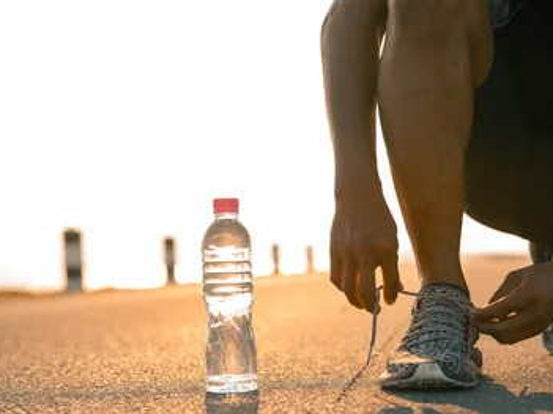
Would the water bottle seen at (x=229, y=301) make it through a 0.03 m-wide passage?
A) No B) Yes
A)
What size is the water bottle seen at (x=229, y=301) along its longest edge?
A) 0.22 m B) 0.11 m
A)
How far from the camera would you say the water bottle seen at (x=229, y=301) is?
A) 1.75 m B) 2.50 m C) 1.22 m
A)
